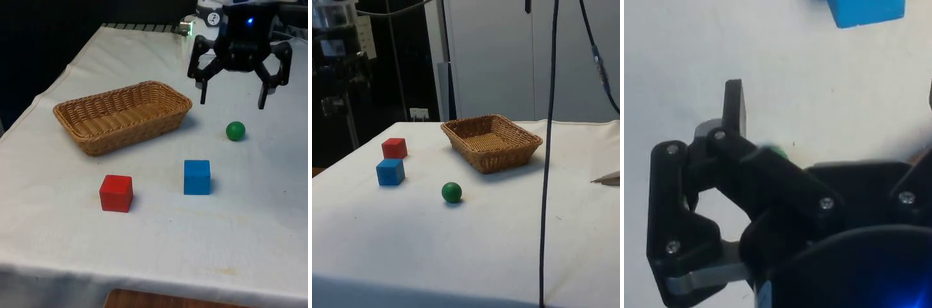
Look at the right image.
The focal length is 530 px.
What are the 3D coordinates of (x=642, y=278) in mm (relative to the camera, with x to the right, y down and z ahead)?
(-160, 147, 633)

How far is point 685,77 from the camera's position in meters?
0.465

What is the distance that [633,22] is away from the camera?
16.92 inches

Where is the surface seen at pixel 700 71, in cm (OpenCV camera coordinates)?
(-6.7, -7.1, 46.3)

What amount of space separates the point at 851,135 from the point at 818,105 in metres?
0.050

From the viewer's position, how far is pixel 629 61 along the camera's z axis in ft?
1.483

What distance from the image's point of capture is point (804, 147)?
1.733 feet

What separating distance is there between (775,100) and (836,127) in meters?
0.068

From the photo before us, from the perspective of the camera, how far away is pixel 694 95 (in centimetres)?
47.8

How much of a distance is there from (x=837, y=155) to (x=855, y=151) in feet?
0.061

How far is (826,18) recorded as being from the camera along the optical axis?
1.453 feet

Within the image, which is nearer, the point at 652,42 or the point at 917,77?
the point at 652,42

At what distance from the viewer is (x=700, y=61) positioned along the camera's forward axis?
1.500 feet

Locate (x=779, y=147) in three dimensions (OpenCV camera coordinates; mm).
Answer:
(1, -6, 524)

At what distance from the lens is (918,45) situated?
1.533 ft

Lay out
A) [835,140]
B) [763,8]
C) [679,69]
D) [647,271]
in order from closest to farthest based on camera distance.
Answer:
1. [763,8]
2. [679,69]
3. [835,140]
4. [647,271]

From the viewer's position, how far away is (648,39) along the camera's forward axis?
44.0 centimetres

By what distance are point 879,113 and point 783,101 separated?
0.307ft

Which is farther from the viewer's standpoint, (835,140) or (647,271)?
(647,271)

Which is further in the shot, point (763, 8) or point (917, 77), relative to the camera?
point (917, 77)

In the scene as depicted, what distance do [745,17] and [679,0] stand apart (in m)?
0.054

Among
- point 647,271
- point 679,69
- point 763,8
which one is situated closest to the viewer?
point 763,8

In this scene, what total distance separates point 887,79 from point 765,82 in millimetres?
111
